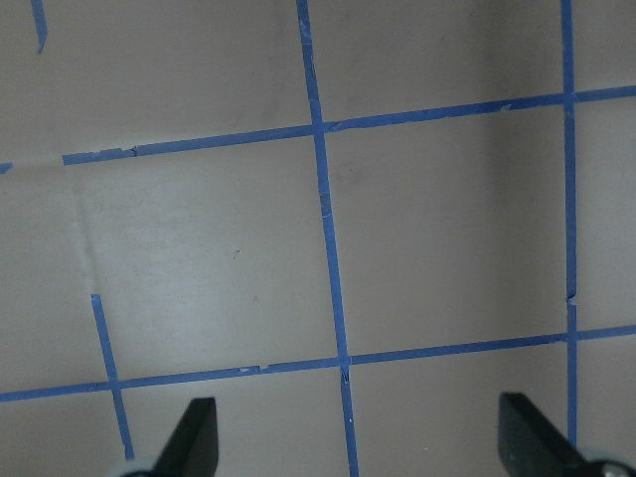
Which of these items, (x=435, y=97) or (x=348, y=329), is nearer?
(x=435, y=97)

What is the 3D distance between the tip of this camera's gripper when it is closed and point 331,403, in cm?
36.0

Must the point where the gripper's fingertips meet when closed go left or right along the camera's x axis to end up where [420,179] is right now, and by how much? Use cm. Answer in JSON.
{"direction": "right", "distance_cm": 8.7}

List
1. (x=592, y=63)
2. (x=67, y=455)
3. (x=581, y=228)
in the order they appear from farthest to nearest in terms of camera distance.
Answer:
(x=67, y=455) > (x=581, y=228) > (x=592, y=63)

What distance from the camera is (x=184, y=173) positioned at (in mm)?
452

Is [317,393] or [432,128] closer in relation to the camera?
[432,128]

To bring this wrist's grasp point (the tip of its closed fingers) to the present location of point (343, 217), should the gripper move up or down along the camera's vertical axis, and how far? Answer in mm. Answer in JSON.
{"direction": "up", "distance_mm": 79}

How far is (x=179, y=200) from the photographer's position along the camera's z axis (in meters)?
0.457

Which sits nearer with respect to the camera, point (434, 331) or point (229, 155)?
point (229, 155)

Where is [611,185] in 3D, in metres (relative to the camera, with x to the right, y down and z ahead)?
(0.285, -0.052, 0.451)

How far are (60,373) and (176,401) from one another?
128 millimetres

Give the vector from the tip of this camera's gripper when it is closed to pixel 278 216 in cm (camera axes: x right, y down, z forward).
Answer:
(-5.3, -8.0, 30.0)

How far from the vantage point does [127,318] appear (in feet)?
1.579

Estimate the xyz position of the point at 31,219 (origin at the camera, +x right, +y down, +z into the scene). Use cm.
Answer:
(-28.9, -1.9, 46.2)

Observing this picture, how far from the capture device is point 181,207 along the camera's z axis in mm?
459

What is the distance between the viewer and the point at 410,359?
19.22 inches

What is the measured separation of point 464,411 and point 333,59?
38.9 centimetres

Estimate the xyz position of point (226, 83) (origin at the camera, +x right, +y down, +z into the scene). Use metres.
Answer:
(-0.089, -0.146, 0.436)

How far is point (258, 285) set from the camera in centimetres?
47.4

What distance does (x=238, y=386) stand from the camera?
1.626 ft

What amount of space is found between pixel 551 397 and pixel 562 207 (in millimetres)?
207

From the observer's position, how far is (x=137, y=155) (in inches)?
17.68

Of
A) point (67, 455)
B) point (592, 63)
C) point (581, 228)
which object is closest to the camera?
point (592, 63)

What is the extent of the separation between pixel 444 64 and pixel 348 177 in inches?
5.40

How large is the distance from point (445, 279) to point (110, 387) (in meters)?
0.373

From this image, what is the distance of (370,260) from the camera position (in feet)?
1.535

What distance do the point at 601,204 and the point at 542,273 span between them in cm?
8.8
